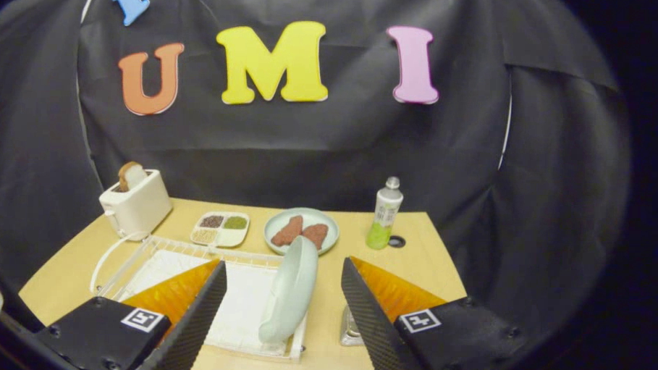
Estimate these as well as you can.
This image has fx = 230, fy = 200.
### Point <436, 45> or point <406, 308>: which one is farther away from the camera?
point <436, 45>

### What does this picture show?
A two-fingered gripper reaches over a light wooden table with a toaster, a dish rack, plates and a bottle, in front of a black cloth with colourful letters on it.

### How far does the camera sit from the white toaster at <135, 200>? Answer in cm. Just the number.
47.6

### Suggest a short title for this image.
Gripper over a kitchen-themed table

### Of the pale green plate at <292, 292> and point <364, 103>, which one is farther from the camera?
point <364, 103>

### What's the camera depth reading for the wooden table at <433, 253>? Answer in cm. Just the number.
56.9

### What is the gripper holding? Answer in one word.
Nothing

